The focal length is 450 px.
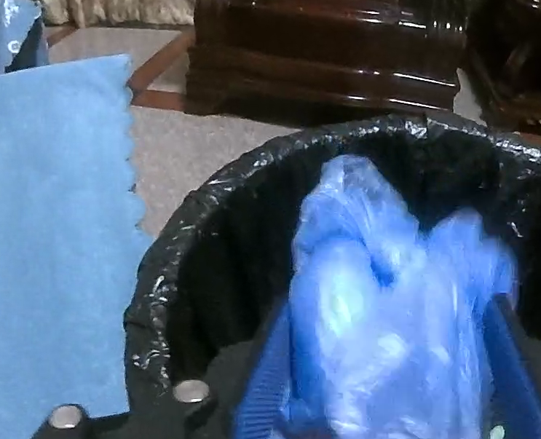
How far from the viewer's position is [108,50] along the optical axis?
1775 mm

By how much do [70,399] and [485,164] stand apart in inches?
11.98

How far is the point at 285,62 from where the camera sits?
1.167 meters

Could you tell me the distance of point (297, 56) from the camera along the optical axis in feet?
3.812

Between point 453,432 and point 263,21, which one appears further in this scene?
point 263,21

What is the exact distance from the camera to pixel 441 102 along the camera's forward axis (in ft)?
3.683

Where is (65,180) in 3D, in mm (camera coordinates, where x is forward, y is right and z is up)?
(309, -156, 25)

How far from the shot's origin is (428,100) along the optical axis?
1.129 meters

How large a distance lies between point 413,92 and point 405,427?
3.783 ft

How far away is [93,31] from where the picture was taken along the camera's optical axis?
6.439 ft

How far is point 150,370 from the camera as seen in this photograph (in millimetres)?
171

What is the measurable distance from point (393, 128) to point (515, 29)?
123.7 centimetres

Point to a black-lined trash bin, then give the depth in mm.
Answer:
[156,276], 207 mm

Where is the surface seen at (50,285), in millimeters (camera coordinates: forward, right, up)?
(239, -132, -39)

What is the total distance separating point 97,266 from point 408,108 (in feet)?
3.536

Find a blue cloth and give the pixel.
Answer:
(12, 202)

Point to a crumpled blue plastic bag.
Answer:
[390, 347]

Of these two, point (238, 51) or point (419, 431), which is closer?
point (419, 431)

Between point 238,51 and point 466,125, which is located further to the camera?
point 238,51

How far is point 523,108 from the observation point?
127.0 cm
